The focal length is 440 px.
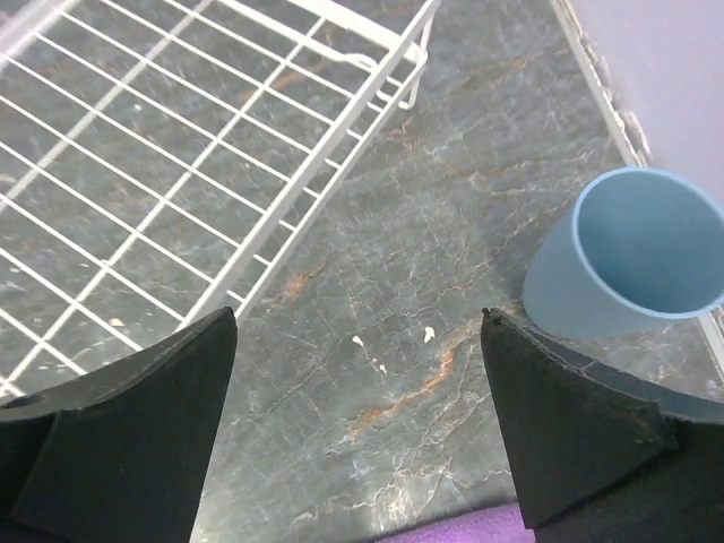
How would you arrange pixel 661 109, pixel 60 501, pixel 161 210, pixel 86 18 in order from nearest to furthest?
pixel 60 501
pixel 161 210
pixel 661 109
pixel 86 18

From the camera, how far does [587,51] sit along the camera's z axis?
0.39 metres

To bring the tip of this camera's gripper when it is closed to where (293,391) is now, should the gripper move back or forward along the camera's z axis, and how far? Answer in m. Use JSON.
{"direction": "forward", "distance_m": 0.130}

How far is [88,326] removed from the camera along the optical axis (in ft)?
0.95

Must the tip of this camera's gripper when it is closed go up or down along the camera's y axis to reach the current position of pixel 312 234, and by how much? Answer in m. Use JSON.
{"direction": "up", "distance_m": 0.044}

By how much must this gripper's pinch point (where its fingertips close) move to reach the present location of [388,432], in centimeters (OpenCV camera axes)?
(1.8, 8.2, 12.3)

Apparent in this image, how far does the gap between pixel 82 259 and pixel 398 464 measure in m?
0.26

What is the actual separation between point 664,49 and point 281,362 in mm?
380

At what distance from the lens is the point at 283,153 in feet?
1.12

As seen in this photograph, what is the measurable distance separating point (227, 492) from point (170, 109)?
0.29 meters

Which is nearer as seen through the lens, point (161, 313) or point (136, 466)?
point (136, 466)

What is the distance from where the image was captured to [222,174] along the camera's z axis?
33.3cm

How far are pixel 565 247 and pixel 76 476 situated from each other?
0.22m

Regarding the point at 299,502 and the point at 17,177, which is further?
the point at 17,177

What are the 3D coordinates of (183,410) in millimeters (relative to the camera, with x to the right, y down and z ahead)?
(-43, 33, 106)

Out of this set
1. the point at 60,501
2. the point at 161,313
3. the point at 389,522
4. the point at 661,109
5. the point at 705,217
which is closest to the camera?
the point at 60,501

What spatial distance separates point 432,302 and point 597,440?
225mm

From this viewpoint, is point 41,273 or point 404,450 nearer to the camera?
point 404,450

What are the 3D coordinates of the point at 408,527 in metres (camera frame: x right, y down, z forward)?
(0.027, 0.148, 0.255)

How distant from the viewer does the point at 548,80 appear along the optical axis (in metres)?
0.37

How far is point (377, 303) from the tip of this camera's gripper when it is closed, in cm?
15.2

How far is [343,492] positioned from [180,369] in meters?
0.19

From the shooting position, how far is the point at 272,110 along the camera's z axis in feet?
1.16

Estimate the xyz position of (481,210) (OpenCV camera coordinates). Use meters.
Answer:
(0.089, -0.046, 0.327)

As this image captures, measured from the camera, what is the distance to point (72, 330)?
29.0 cm

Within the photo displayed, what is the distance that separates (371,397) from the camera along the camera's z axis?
28.0 centimetres

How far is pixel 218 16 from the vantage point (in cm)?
38.7
